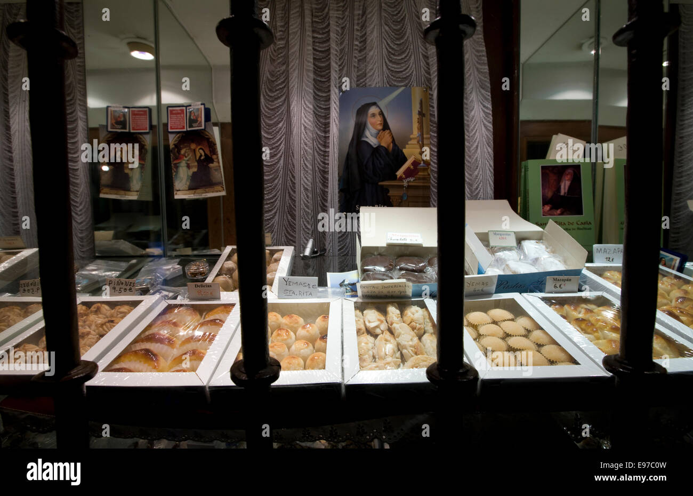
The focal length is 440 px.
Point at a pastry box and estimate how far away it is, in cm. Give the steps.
Position in the image: (170, 348)
Edges: (87, 389), (238, 313)
Size in pixels = sqrt((238 - 87)**2 + (389 - 313)**2) = 169 px
Physical size ~ 27.0 cm
Depth = focal length * physical size / size in pixels = 440 * 27.0 / 169 = 70.3 cm
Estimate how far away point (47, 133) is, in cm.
36.2
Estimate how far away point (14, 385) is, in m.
0.57
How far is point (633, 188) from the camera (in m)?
0.37
